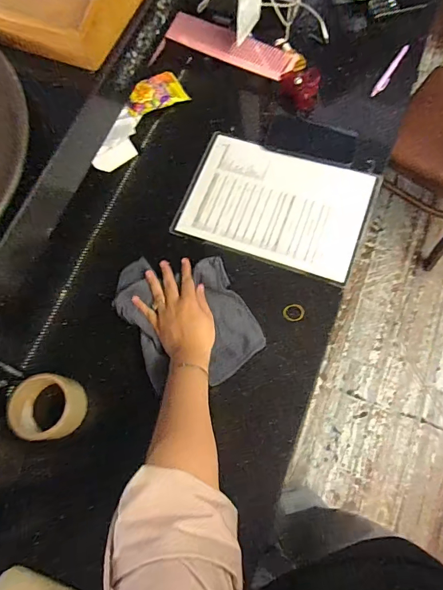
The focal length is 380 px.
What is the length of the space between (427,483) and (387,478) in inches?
5.09

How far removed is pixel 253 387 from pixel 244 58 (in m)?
0.620

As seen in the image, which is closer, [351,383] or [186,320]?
[186,320]

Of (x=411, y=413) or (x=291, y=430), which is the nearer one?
(x=291, y=430)

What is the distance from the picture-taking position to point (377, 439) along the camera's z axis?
52.17 inches

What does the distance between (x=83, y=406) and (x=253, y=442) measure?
0.262 meters

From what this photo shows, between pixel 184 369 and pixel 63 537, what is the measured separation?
1.237 ft

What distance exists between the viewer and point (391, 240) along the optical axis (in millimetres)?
1573

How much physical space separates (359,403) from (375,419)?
0.076 metres

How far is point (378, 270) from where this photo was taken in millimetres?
1531

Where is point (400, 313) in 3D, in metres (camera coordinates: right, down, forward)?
(0.698, 0.074, 1.465)

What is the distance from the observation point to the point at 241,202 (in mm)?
679

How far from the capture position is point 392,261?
5.077 ft

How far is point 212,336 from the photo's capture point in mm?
572

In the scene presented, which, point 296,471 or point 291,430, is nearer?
point 291,430

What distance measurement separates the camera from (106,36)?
1.266 ft

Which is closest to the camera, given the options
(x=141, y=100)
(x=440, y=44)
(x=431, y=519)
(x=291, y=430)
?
(x=291, y=430)

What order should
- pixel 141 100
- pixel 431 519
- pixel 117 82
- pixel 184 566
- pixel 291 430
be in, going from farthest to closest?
pixel 431 519 → pixel 141 100 → pixel 291 430 → pixel 117 82 → pixel 184 566

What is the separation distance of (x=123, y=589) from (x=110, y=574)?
26 millimetres

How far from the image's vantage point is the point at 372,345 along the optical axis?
1.439m

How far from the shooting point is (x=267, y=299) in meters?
0.621

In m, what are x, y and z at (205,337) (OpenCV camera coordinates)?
(-0.024, 0.063, 0.563)

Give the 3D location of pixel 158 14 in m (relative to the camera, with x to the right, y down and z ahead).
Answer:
(-0.069, -0.312, 0.438)
